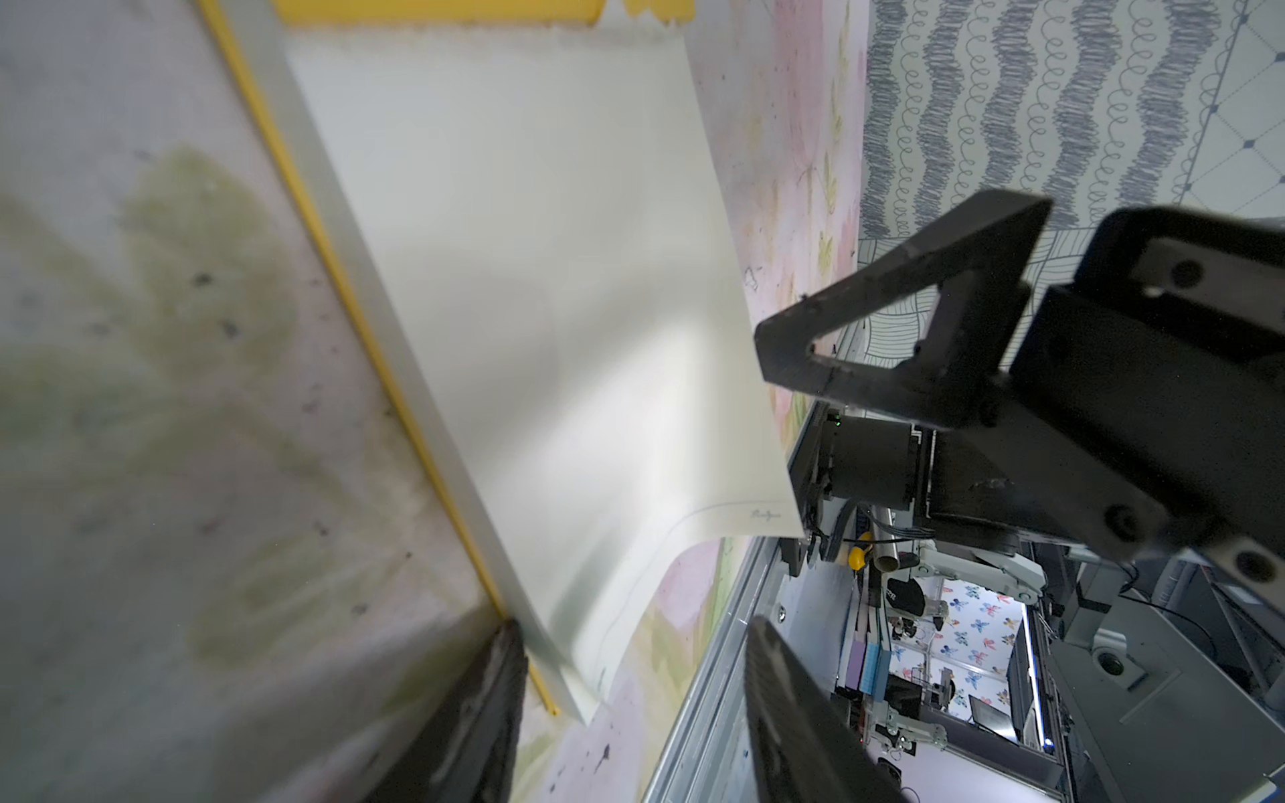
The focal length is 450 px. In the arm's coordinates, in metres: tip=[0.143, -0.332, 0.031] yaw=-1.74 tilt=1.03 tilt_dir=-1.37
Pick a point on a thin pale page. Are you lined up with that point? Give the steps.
Thin pale page: at (519, 152)
Going straight down, the gripper lands at: (580, 622)
Offset right in the image: about -0.016 m
Offset up in the image: about 0.090 m
Image right, in the arm's axes = (cos(yaw), sin(yaw)) = (cos(-1.74), sin(-1.74)) = (-0.168, -0.986)
Image up, in the arm's axes = (-sin(yaw), cos(yaw)) = (0.986, -0.168)
Move = offset right * image right + offset up * image up = -0.016 * (-0.168, -0.986) + 0.090 * (0.986, -0.168) = (0.091, 0.001) m
Target = tip + move = (0.143, -0.332) + (0.091, 0.001) = (0.234, -0.331) m
Length of the move = sqrt(0.091^2 + 0.001^2) = 0.091 m
Lined up (within 0.02 m)? 0.091 >= 0.02, so no
